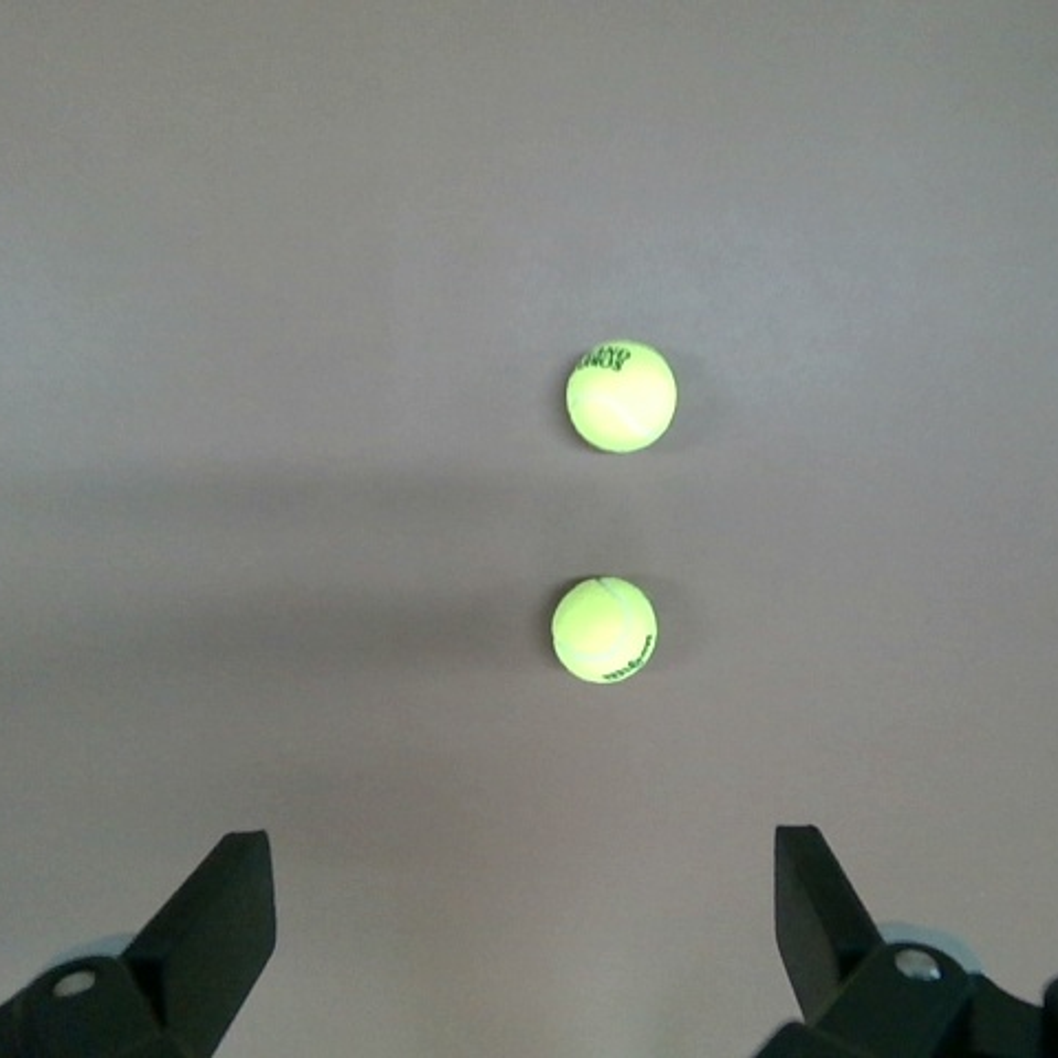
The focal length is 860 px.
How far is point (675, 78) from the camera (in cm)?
52.7
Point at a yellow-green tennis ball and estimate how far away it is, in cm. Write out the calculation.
Location: (602, 627)
Opposite edges: (603, 578), (603, 682)
Apparent size = 682 - 578 = 104 px
Real size ≈ 6.5 cm
Distance = focal length * real size / apparent size = 860 * 6.5 / 104 = 53.8 cm
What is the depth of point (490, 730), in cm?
59.8
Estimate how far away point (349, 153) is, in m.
0.531
